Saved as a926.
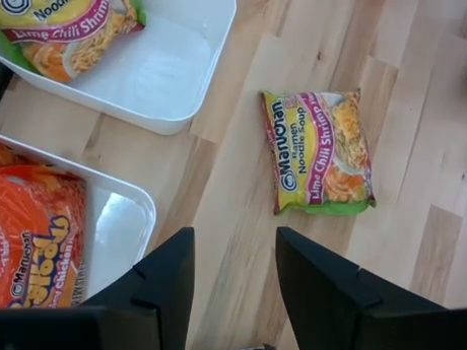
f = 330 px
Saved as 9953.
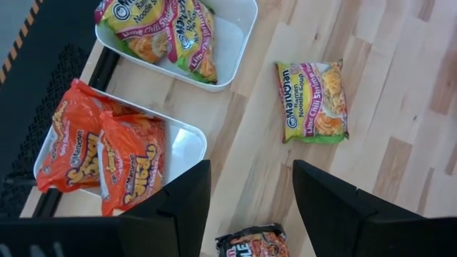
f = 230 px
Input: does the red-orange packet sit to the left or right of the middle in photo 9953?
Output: left
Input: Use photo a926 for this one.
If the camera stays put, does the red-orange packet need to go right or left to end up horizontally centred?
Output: right
